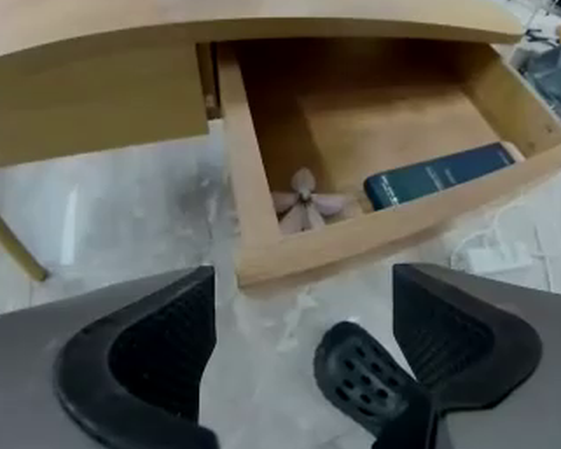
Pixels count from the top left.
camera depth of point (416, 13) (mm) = 161
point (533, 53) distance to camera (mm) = 851
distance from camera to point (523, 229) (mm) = 578
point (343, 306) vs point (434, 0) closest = point (434, 0)
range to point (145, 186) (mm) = 585
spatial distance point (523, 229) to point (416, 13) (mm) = 717
